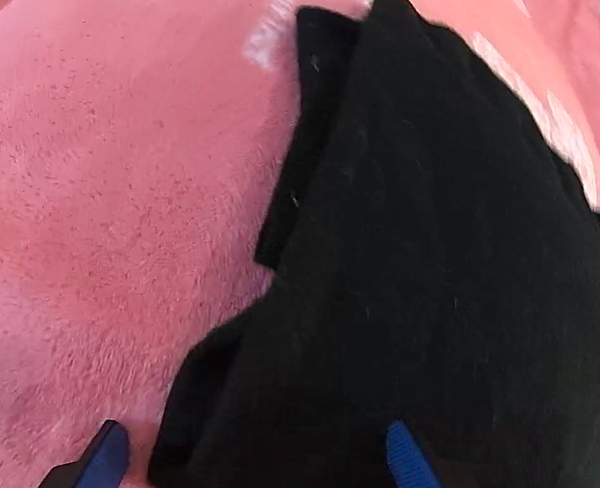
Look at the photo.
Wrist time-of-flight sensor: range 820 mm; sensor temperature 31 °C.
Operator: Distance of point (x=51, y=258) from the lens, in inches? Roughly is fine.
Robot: 4
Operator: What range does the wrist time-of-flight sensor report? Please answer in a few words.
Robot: 820 mm
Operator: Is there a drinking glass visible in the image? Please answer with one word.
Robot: No
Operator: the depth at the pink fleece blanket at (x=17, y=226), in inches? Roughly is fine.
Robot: 4
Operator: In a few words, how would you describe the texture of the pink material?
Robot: Soft, fluffy and plush
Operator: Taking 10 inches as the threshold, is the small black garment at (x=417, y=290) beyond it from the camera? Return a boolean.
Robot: False
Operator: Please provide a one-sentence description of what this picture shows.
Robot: A piece of black fabric lies on a fluffy pink surface, with the two blue-tipped fingers of a gripper visible at the bottom edge.
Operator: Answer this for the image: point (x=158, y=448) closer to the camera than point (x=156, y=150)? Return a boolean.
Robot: True
